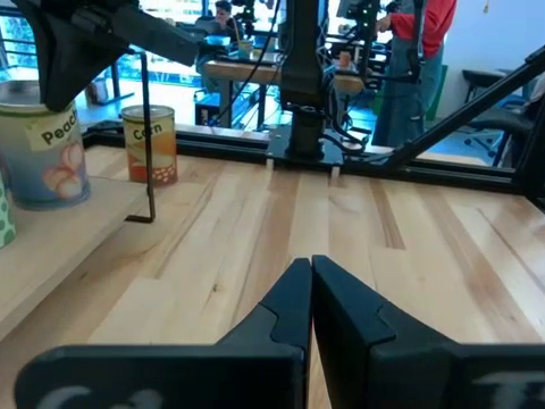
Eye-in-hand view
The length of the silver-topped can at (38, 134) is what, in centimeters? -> 11.7 centimeters.
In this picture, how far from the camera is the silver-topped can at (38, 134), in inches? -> 12.2 inches.
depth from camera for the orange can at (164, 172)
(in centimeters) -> 49.6 centimeters.
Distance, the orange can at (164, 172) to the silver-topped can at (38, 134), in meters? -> 0.193 meters.
